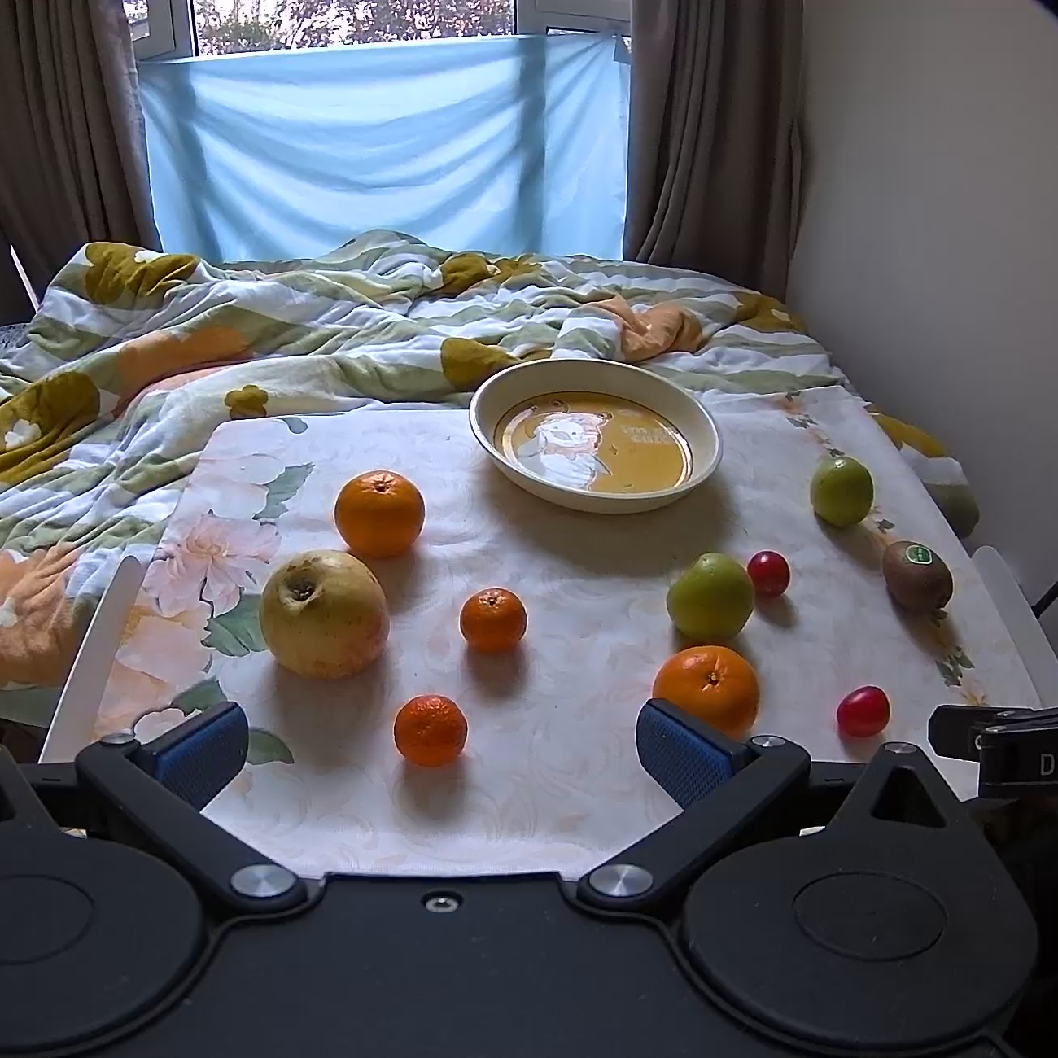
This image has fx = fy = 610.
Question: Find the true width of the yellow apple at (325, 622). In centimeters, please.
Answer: Just about 6.8cm.

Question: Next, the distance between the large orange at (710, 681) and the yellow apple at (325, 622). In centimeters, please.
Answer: About 19.3cm.

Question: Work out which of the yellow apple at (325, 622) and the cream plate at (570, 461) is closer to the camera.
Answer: Looks like the yellow apple.

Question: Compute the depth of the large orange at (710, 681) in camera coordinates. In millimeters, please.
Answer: It's 273mm away.

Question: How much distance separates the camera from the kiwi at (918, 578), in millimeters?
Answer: Its depth is about 324mm.

